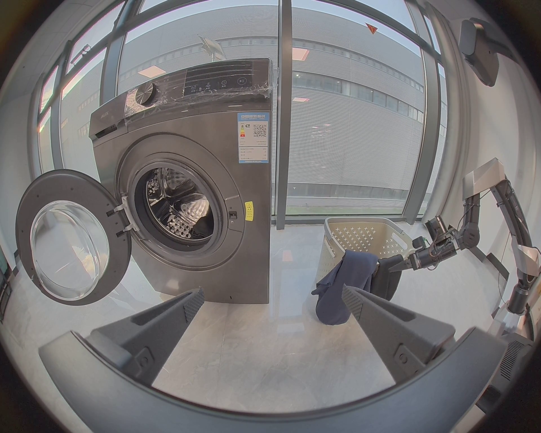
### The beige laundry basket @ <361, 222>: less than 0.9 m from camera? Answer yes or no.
yes

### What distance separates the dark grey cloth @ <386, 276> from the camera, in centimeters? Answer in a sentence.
The distance between the lens and the dark grey cloth @ <386, 276> is 41.5 cm.

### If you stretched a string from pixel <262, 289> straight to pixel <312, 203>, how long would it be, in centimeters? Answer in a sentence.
The distance of pixel <262, 289> from pixel <312, 203> is about 92.3 cm.

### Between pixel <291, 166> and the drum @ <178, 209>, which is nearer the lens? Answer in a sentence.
Of the drum @ <178, 209> and pixel <291, 166>, the one in front from the camera's view is the drum @ <178, 209>.

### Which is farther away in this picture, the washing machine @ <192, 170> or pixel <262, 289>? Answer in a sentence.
Of the washing machine @ <192, 170> and pixel <262, 289>, the more remote from the camera is pixel <262, 289>.

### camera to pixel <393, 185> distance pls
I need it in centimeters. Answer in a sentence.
The distance between the lens and pixel <393, 185> is 121.0 cm.

